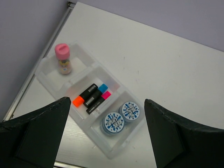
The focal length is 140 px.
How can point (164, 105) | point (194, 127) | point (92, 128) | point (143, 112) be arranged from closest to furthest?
point (194, 127) < point (92, 128) < point (143, 112) < point (164, 105)

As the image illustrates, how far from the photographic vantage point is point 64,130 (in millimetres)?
427

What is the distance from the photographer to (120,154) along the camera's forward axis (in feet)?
1.42

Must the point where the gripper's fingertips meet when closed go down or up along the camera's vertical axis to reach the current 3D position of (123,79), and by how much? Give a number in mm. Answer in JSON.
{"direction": "up", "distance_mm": 39}

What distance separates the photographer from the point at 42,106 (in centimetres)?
44.2

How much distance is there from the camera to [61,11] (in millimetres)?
658

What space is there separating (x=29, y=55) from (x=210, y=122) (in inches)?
29.48

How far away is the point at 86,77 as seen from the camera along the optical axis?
46.1 cm

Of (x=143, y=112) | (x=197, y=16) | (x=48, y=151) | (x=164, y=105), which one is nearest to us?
(x=48, y=151)

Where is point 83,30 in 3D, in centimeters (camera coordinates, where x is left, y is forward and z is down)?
(13.0, 61.7, -24.8)

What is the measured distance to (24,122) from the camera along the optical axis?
7.8 centimetres

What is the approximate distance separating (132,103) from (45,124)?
36.1 cm

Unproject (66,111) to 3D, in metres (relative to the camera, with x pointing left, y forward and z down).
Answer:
(0.047, 0.141, 0.027)

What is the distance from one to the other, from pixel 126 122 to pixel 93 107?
0.12 m

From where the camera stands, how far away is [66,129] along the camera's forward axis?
0.43 meters

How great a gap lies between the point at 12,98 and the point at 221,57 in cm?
100.0

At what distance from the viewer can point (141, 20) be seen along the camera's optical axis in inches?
28.35

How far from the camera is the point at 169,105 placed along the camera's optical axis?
0.55 meters

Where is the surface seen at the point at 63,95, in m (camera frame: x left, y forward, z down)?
(0.149, 0.424, 0.031)

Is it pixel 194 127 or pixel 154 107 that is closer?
pixel 194 127

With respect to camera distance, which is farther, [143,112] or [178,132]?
[143,112]

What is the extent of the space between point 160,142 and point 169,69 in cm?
58.9

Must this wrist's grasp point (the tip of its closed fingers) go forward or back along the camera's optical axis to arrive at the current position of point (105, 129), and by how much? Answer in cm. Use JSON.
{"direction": "forward", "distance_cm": 24.5}

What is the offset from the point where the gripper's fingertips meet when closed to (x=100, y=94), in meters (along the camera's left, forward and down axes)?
(0.033, 0.337, 0.015)

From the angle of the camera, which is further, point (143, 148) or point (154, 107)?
point (143, 148)

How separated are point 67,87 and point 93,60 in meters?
0.13

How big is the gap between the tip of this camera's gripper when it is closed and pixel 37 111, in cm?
6.9
